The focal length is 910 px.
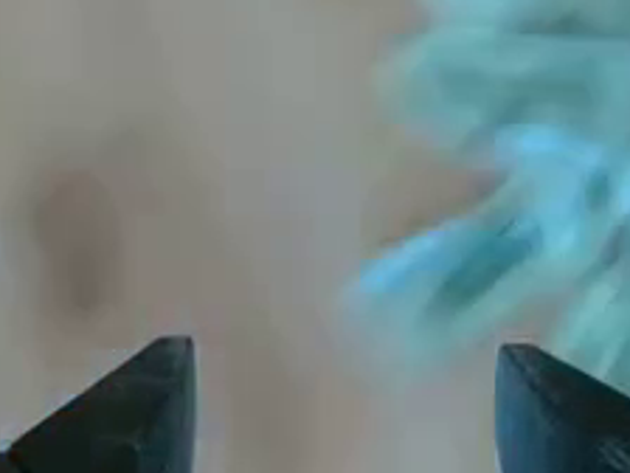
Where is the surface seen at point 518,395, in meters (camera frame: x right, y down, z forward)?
(0.022, 0.018, 0.102)

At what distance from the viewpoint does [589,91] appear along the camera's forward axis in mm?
223

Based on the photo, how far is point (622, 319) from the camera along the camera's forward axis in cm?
22.6

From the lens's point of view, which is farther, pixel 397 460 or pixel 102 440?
pixel 397 460

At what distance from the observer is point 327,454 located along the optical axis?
0.722 ft

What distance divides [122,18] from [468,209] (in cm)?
9.6

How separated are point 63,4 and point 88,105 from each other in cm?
2.5

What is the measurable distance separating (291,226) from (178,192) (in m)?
0.028

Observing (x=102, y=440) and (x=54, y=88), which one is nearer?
(x=102, y=440)

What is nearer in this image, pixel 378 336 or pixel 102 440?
pixel 102 440

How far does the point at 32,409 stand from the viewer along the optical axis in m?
0.212

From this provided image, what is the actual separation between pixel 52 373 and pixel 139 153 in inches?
2.21

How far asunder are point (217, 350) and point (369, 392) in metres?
0.038

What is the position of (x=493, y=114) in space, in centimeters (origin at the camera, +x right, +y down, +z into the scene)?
(4.3, -3.0, 22.5)

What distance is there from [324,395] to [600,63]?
0.343 ft

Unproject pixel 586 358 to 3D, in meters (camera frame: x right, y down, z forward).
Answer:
(0.066, 0.030, 0.226)

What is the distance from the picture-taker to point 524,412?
0.330 ft

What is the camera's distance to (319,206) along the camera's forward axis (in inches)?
8.72

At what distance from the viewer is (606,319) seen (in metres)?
0.226

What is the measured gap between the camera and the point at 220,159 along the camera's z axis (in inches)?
8.63

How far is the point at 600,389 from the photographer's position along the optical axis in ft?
0.312
